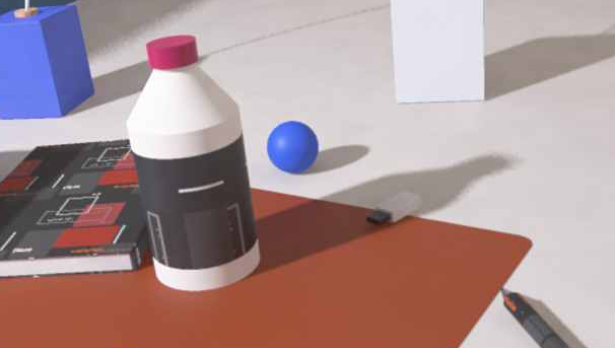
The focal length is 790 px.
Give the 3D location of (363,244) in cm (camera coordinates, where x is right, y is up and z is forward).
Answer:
(3.7, -4.7, 53.1)

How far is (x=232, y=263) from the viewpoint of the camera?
49.5 cm

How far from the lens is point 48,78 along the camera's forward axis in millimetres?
844

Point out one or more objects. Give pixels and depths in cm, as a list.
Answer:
- book (52,219): 57.8 cm
- USB stick (395,208): 55.5 cm
- bottle (192,171): 46.3 cm
- ball (292,146): 62.8 cm

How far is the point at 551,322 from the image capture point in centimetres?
43.2

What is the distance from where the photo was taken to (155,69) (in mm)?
462

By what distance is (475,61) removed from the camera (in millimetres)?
754

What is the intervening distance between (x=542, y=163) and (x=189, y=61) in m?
0.303

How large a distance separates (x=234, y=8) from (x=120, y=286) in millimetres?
895

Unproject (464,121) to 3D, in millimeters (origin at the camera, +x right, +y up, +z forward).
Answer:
(141, 48, 726)

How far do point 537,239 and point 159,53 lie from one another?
0.264 m

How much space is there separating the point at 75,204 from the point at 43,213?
0.025 meters

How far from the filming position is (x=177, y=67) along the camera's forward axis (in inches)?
18.07

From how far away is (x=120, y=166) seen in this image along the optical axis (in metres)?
0.664

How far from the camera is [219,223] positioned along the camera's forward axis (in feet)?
1.578
